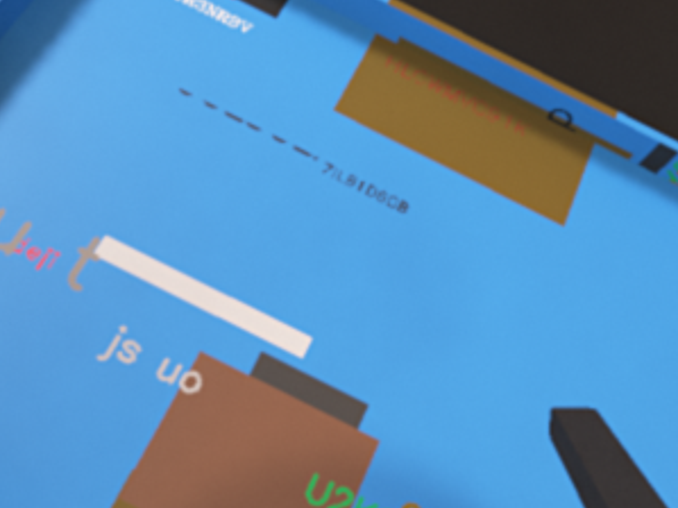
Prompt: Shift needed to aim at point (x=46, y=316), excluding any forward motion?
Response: left: 4.0 centimeters; up: 0.6 centimeters

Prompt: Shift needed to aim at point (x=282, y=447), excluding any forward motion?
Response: right: 0.4 centimeters; down: 1.6 centimeters

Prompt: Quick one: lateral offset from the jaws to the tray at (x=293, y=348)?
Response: right: 0.6 centimeters

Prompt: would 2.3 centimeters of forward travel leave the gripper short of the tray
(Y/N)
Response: Y

